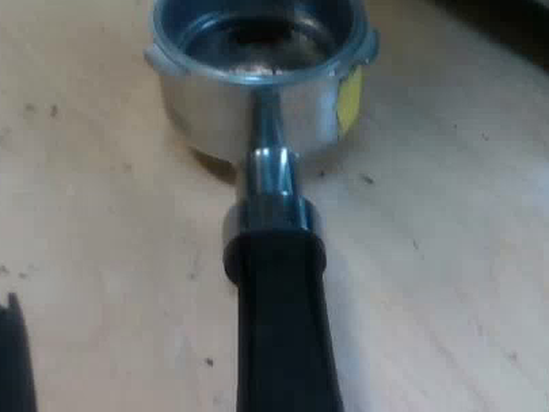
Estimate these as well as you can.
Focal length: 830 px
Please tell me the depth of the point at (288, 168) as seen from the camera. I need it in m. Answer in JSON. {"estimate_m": 0.216}
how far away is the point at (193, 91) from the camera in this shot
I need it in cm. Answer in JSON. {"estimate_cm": 21.3}
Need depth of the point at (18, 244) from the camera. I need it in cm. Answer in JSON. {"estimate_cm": 22.6}
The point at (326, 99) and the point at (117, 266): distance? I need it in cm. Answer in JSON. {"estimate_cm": 7.1}
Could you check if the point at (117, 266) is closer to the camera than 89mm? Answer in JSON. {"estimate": false}
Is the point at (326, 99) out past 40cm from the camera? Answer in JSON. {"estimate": false}
